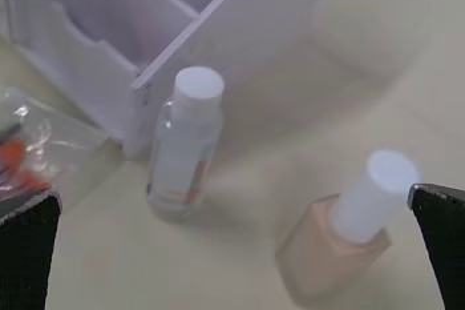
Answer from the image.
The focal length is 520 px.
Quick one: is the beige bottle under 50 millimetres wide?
yes
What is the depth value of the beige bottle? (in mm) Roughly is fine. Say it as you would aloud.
two hundred forty-two millimetres
